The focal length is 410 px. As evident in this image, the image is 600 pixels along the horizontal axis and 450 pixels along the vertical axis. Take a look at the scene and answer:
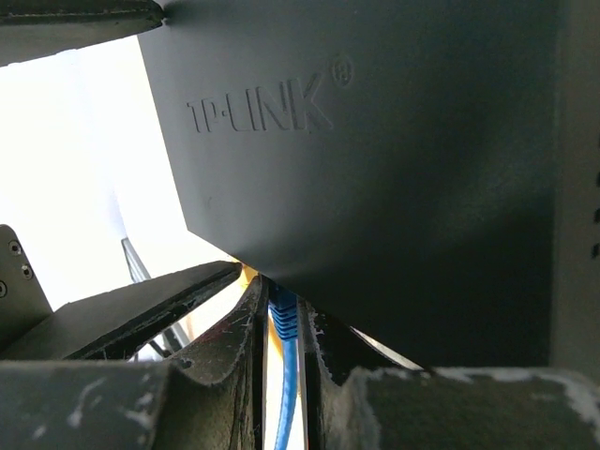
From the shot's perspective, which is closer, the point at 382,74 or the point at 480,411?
the point at 480,411

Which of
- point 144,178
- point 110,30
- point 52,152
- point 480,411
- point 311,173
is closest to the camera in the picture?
point 480,411

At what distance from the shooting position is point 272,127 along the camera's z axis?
93 millimetres

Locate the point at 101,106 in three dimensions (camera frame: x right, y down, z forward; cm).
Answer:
(-21.5, -12.8, 43.5)

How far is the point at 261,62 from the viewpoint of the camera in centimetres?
8.8

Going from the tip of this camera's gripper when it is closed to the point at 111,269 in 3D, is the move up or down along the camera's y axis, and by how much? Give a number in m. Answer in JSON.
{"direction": "down", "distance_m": 0.052}

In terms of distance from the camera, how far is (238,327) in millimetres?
94

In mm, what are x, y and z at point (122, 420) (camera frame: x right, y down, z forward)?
(-14, 15, 31)

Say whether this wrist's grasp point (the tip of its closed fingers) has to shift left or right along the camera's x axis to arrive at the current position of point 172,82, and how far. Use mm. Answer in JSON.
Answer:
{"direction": "left", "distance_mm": 39}

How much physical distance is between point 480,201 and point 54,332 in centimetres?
13.8

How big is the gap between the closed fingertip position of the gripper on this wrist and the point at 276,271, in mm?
34

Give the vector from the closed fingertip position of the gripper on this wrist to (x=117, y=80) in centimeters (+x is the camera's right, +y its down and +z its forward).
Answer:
(-14.5, -14.1, 18.3)

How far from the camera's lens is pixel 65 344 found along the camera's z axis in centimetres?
12.0

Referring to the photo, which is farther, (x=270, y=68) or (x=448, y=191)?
(x=270, y=68)

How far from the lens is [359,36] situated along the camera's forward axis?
0.205 feet

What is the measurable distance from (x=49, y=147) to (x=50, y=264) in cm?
18.0

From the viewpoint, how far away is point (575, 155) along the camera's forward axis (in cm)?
4.6

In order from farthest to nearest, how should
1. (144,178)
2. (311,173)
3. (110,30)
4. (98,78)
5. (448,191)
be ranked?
(98,78)
(144,178)
(110,30)
(311,173)
(448,191)

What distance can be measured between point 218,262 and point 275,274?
44mm

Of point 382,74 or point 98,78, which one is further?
point 98,78

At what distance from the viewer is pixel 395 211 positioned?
2.68 inches

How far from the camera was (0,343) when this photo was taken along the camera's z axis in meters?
0.135

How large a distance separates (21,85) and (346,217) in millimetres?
567

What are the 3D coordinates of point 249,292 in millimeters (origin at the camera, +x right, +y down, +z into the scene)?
(-15, 20, 119)

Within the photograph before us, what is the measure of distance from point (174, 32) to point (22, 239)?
57.0 cm

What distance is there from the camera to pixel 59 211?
1.896ft

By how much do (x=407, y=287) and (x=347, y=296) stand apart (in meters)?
0.020
